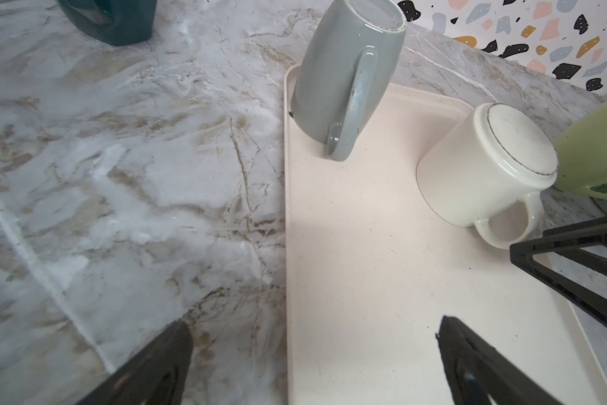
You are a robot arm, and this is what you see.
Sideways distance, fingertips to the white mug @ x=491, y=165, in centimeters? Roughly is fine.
Right 14 centimeters.

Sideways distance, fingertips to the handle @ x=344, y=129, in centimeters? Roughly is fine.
Right 2 centimeters.

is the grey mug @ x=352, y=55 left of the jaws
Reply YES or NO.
NO.

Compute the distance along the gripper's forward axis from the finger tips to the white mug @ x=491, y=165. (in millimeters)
120 millimeters.

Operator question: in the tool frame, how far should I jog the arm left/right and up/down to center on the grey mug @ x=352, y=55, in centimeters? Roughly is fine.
Right 3 centimeters, up 9 centimeters.

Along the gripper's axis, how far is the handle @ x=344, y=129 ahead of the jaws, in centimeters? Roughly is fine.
13 centimeters.

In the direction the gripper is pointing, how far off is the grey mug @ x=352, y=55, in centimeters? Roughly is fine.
14 centimeters.

